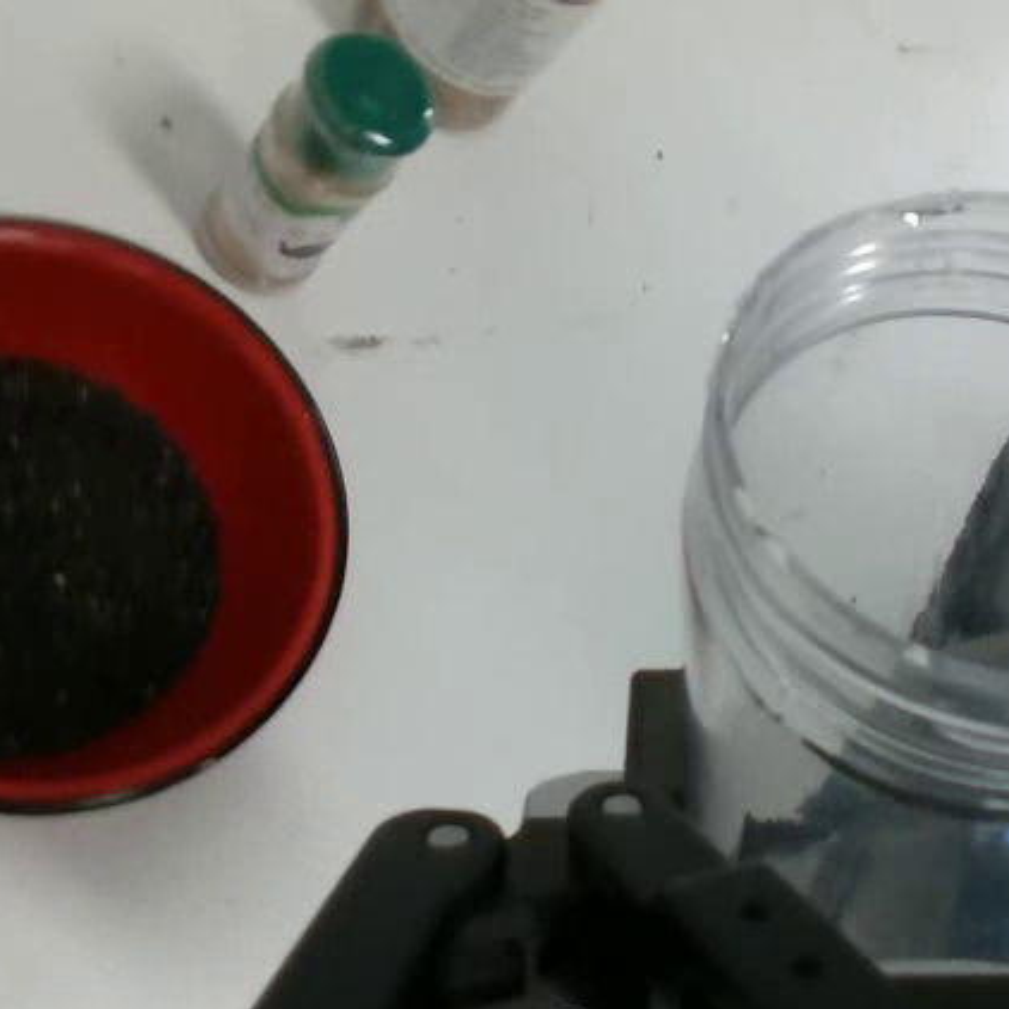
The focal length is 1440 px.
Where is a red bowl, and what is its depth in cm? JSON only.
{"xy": [259, 453], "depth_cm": 42.0}
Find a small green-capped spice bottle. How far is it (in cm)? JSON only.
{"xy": [319, 149], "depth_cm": 40.0}
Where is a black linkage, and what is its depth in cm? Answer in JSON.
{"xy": [692, 959], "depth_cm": 11.3}
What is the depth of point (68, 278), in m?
0.39
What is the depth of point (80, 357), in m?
0.42
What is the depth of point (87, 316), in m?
0.41
